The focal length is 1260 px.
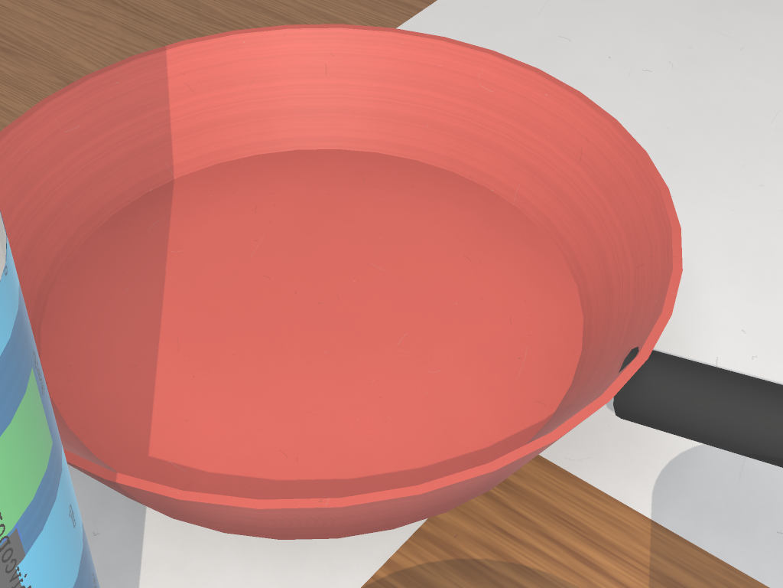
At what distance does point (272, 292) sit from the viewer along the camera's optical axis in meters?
0.44

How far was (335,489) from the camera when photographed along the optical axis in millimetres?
379

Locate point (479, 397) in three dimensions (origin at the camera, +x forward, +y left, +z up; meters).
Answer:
(0.407, -0.028, -0.033)

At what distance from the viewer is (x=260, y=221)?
473 mm

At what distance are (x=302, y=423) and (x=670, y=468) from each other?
115mm

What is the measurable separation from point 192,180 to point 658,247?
186 millimetres

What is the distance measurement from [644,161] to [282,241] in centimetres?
13.3

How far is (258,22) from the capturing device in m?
1.88

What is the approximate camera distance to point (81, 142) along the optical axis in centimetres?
46.7

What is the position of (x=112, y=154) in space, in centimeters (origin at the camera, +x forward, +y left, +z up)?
(47.6, 10.5, 5.3)

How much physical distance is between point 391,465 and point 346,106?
17.4cm

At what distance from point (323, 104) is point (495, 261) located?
0.10m

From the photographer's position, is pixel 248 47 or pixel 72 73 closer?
pixel 248 47

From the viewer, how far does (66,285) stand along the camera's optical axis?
446mm

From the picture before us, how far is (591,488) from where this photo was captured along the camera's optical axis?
15.15 inches

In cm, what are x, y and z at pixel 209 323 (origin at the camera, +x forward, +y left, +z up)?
(43.2, 6.2, -1.0)

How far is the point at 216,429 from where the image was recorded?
397 mm

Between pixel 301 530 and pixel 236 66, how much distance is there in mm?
213

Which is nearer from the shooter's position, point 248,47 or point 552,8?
point 248,47

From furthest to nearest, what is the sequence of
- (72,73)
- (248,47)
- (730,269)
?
(72,73) > (248,47) > (730,269)

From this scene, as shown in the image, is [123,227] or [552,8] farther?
[552,8]

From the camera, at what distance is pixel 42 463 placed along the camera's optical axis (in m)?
0.25

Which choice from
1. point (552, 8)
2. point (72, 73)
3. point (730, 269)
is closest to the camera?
point (730, 269)
